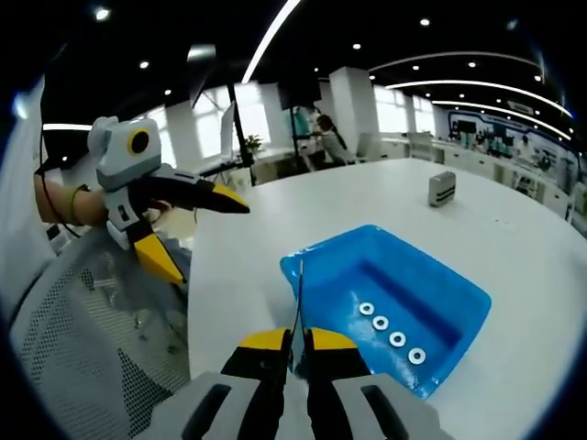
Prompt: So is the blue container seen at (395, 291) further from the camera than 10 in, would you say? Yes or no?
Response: No.

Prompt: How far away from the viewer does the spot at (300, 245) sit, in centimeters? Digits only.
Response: 30.0

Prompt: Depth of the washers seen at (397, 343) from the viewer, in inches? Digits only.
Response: 5.1

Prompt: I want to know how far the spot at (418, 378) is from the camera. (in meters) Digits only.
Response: 0.096

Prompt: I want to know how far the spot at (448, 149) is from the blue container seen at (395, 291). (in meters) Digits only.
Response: 2.616

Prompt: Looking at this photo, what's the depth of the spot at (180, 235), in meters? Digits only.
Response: 2.277

